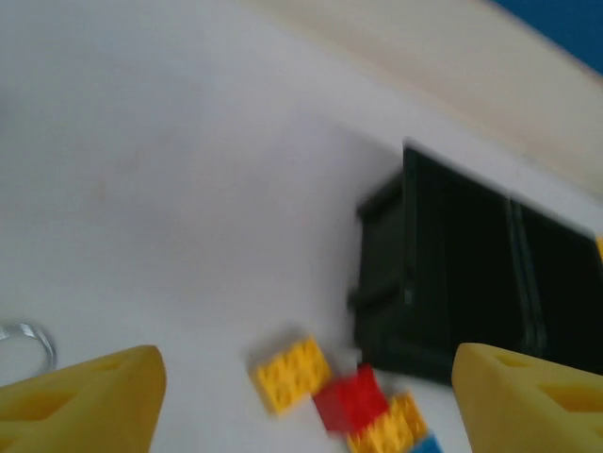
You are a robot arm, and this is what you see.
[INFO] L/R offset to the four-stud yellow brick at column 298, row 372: 0.5 cm to the left
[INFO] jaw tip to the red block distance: 16.3 cm
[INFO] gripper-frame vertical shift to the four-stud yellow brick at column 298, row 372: 12.3 cm down
